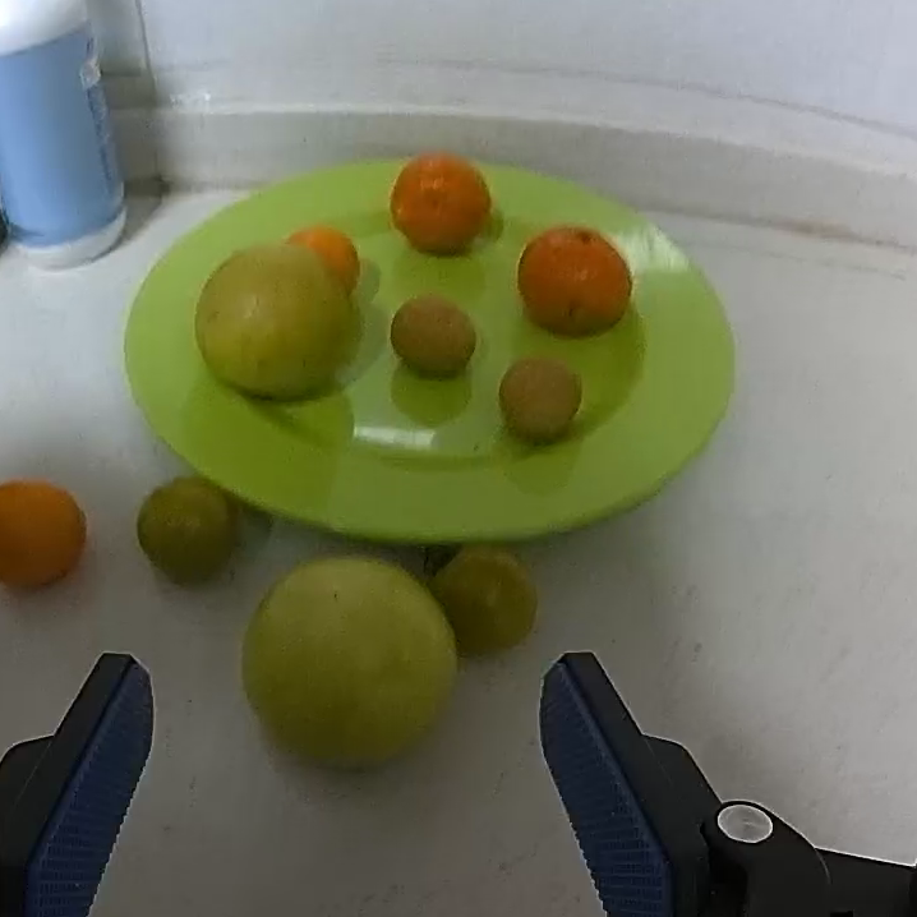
In a swap of the white-and-blue pump bottle located at (18, 33) and the large yellow-green fruit located at (345, 650), is the large yellow-green fruit located at (345, 650)'s trip across the image toward the left or right?
Left.

Were the wrist camera rolled upside down about its lens axis, would the large yellow-green fruit located at (345, 650) show up to the right or left of the white-and-blue pump bottle located at (18, 33)?
Left.

Rotate this image 180 degrees: would the large yellow-green fruit located at (345, 650) then appear higher than the white-and-blue pump bottle located at (18, 33)?
Yes.

If the only one of the large yellow-green fruit located at (345, 650) and the white-and-blue pump bottle located at (18, 33) left unmoved is the one nearest the lens, is the white-and-blue pump bottle located at (18, 33) left unmoved?
No.

